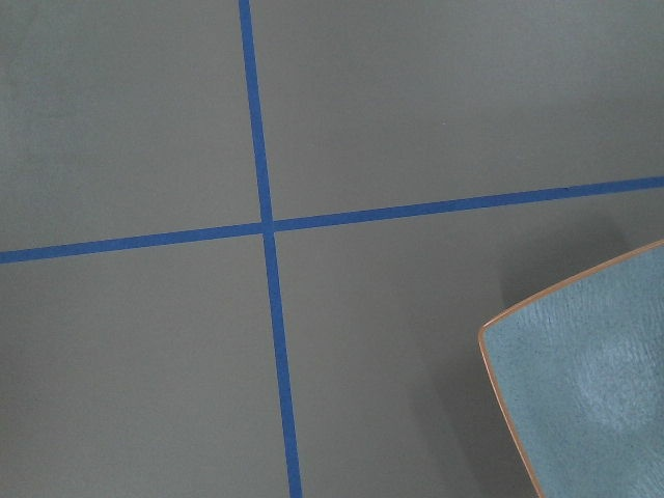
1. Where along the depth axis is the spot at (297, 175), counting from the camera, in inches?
17
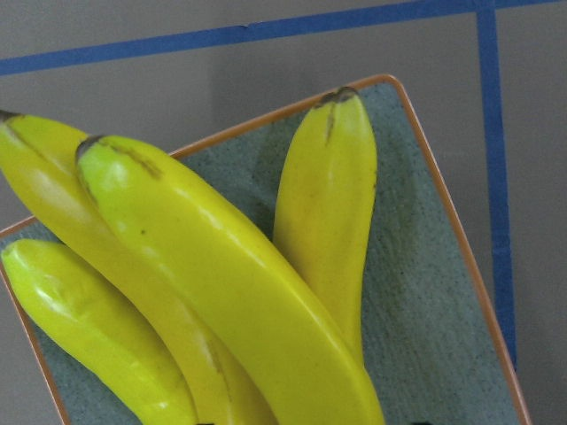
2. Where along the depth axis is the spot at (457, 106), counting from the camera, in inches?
9
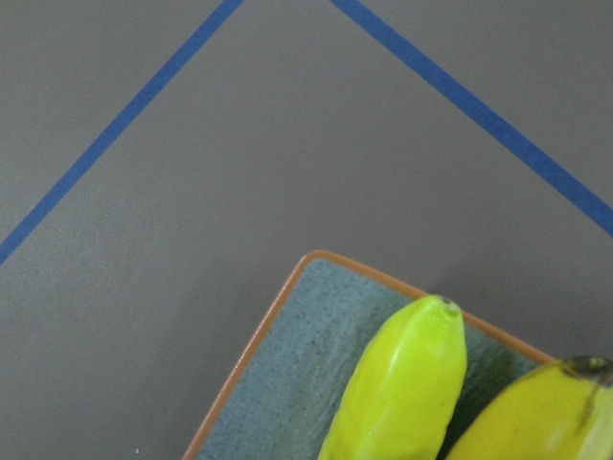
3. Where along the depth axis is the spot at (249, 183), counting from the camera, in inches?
10
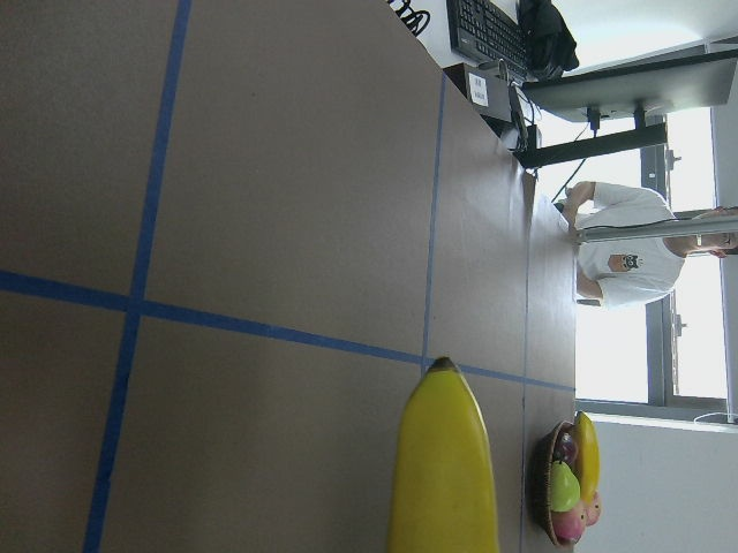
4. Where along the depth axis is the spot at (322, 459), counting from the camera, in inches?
19
